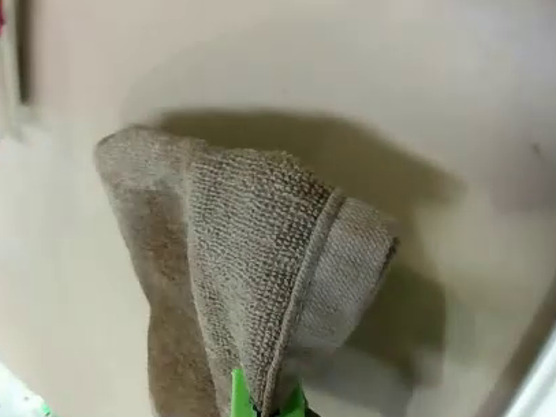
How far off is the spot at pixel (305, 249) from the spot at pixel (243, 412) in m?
approx 0.044m
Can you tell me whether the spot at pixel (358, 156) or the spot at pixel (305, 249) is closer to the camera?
the spot at pixel (305, 249)
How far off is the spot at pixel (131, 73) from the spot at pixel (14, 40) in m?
Around 0.094m.
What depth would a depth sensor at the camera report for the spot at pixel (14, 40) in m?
Close to 0.245m.
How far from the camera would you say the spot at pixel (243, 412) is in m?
Roughly 0.119m.
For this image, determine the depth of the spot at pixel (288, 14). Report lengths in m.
It's roughly 0.165m from the lens.
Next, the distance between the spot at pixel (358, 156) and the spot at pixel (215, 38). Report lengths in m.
It comes to 0.071m.
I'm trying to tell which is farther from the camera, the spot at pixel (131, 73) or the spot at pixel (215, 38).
It would be the spot at pixel (131, 73).
